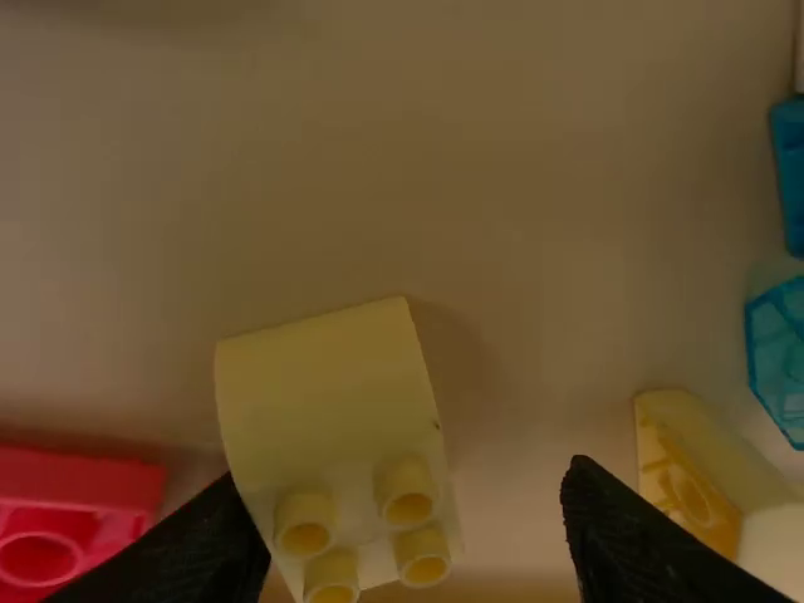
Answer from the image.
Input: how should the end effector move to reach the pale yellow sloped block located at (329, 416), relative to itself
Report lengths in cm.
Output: left: 1.3 centimeters / up: 2.7 centimeters / back: 1.3 centimeters
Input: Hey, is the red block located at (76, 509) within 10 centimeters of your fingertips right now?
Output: yes
